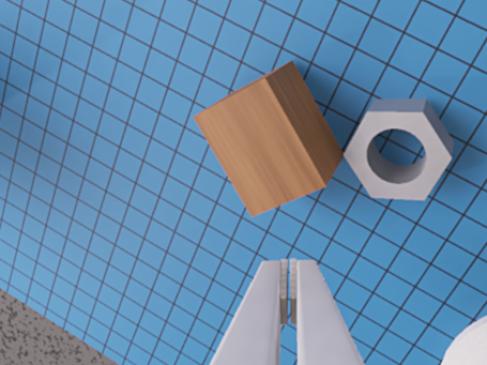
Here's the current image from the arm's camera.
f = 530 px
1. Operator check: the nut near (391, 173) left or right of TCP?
Right, I think.
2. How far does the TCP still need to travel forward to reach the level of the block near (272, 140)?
Around 1.1 in to go.
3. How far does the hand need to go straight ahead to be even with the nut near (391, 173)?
Roughly 1.4 in.
